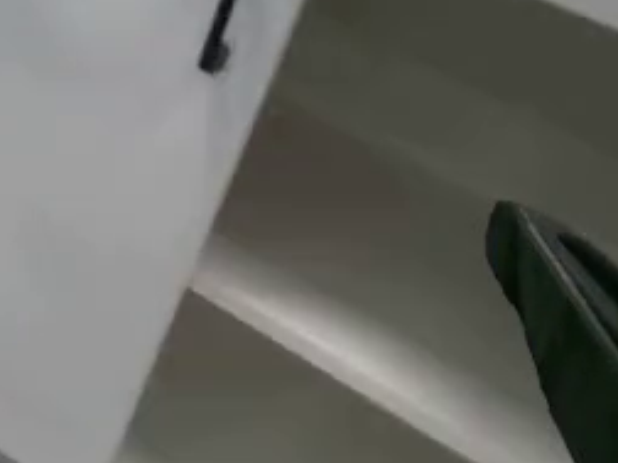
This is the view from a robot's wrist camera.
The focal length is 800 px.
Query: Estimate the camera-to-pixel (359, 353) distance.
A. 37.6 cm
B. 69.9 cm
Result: B.
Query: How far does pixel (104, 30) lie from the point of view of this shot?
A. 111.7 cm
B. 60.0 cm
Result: B.
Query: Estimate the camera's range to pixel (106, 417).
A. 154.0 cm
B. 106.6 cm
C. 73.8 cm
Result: C.
